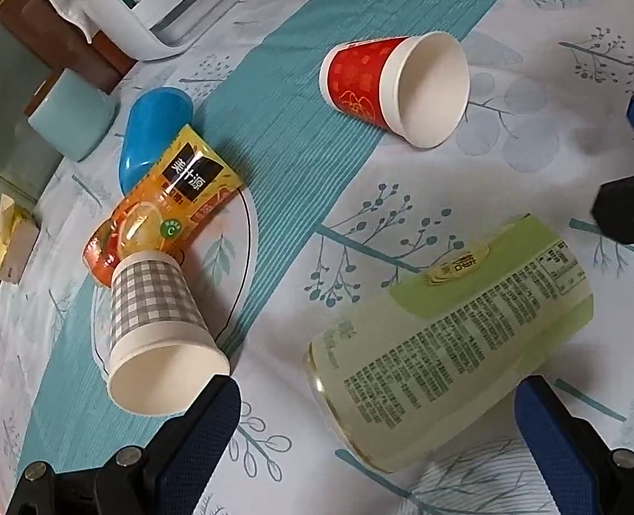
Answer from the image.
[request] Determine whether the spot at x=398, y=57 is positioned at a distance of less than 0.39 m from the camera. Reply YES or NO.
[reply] YES
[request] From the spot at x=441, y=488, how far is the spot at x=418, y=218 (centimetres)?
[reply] The distance is about 14.3 cm.
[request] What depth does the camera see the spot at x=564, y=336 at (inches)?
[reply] Approximately 4.4 in.
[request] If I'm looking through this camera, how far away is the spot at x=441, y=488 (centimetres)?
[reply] 14.1 cm, roughly.
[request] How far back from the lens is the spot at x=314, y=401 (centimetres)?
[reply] Approximately 18.7 cm.
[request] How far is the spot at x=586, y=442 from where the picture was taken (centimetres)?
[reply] Depth: 6.2 cm.
